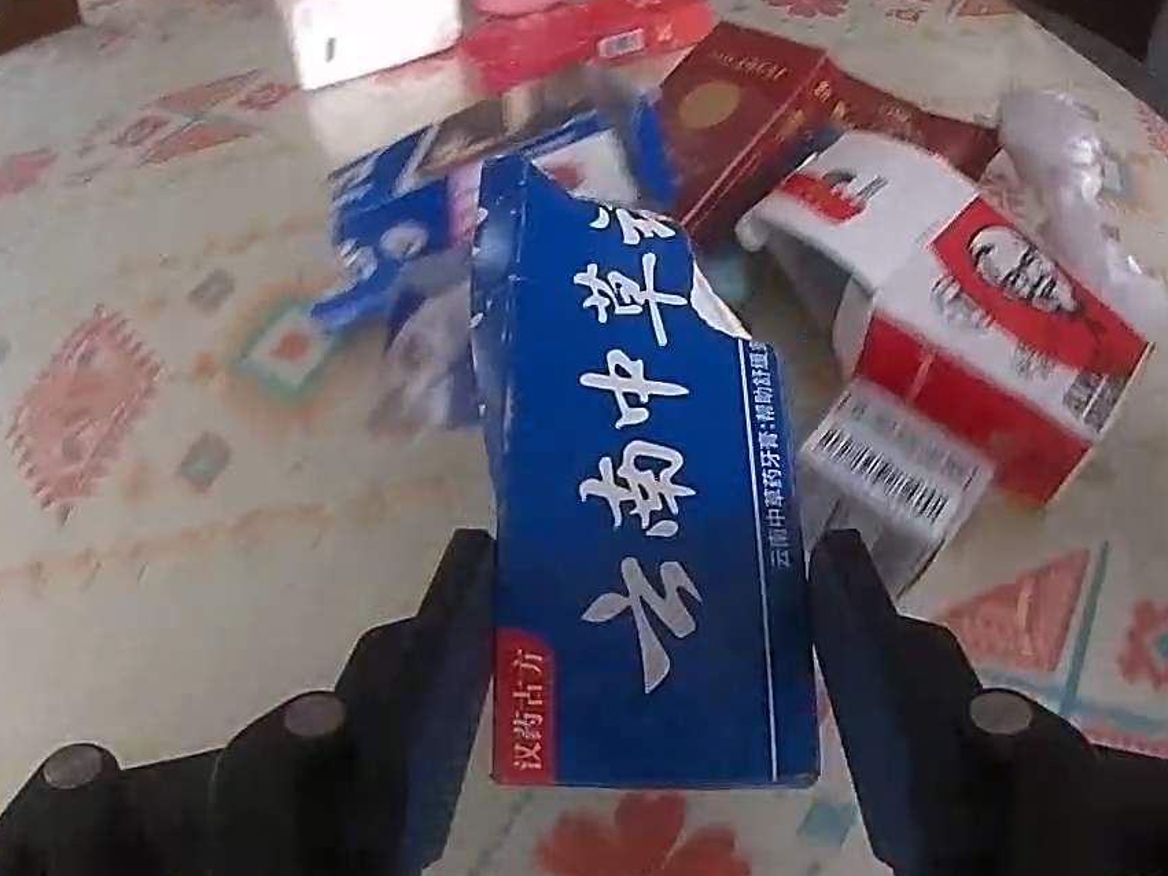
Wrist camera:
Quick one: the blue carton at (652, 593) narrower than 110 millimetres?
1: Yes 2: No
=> 1
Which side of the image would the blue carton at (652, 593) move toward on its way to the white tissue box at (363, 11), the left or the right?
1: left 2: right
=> 1
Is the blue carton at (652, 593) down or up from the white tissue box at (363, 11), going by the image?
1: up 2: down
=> 2
